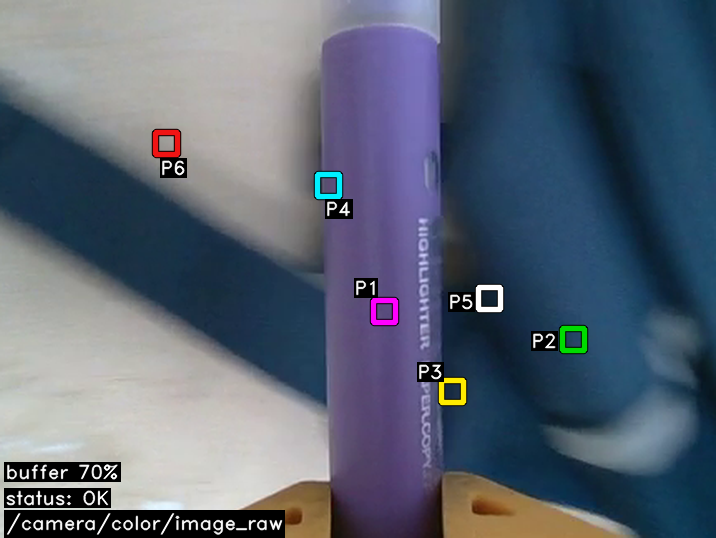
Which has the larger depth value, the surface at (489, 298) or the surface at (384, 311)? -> the surface at (489, 298)
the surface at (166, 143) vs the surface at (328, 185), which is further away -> the surface at (166, 143)
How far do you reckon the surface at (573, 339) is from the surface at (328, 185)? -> 9.5 centimeters
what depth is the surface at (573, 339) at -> 15.3 centimeters
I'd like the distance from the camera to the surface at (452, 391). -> 16.8 centimeters
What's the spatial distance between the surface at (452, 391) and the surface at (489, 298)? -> 2.6 centimeters
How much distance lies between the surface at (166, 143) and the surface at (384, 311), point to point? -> 10.2 centimeters
